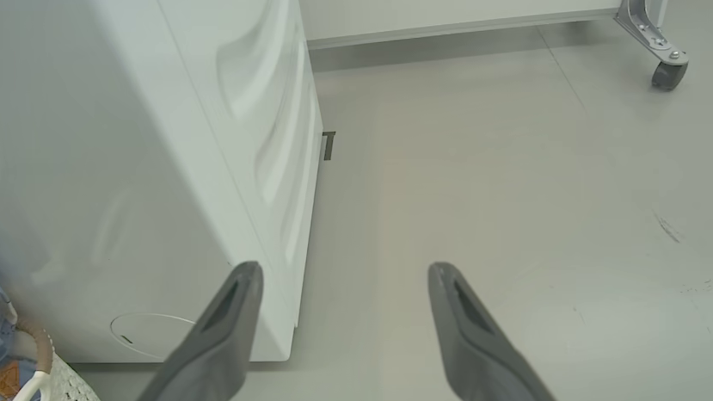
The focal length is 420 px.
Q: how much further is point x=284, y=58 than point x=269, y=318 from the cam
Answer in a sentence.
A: Relative to the camera, point x=284, y=58 is deeper than point x=269, y=318 by 6.0 inches.
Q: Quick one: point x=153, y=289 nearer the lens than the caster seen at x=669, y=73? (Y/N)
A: Y.
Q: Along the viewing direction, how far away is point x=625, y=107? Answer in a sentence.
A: Seen from the camera, point x=625, y=107 lies at a depth of 30.6 inches.
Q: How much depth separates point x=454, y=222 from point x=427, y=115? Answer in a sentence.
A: Along the optical axis, point x=427, y=115 lies beyond point x=454, y=222 by 8.8 inches.
